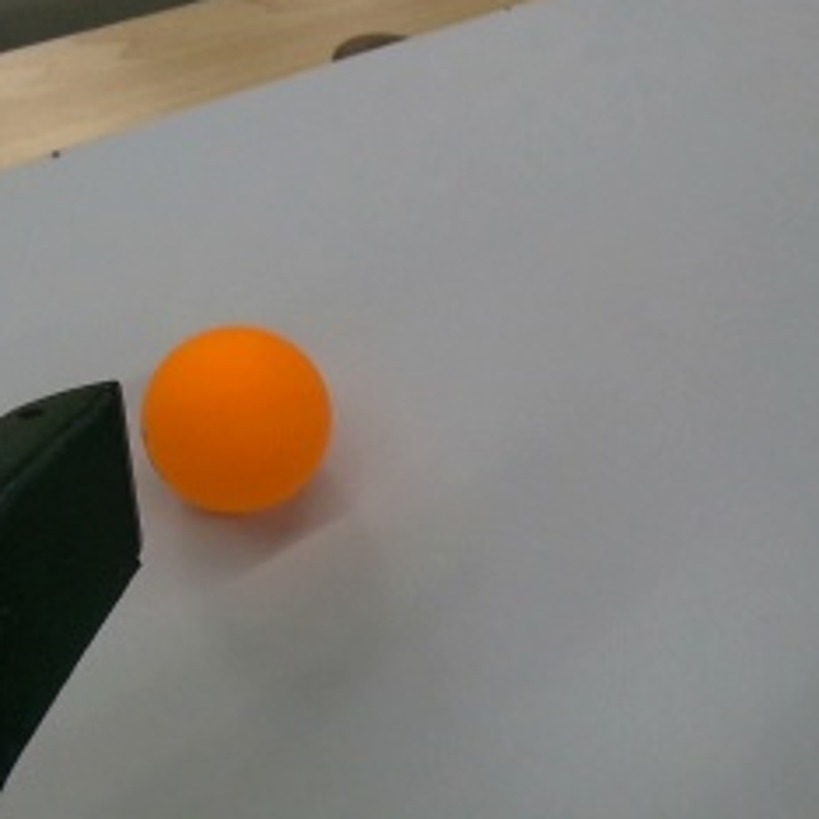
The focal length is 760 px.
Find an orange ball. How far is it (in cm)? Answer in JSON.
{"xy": [236, 407], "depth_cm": 15.4}
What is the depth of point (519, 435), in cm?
19.5
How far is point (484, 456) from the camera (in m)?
0.191
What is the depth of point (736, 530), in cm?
18.5
